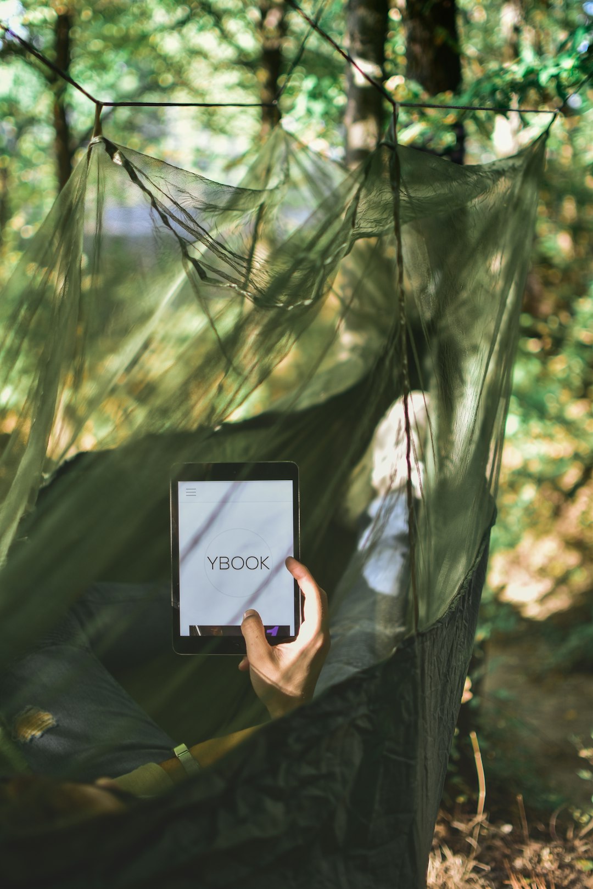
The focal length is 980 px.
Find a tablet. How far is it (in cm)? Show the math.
Position in the image: (233, 553)
Edges: (224, 652), (240, 464)
Size in the image = sqrt((240 - 224)**2 + (652 - 464)**2) = 189 px
Physical size ~ 19.8 cm
Depth = focal length * physical size / size in the image = 980 * 19.8 / 189 = 102.7 cm
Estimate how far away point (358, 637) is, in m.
1.193
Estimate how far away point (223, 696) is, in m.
1.044
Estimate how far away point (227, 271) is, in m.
1.044
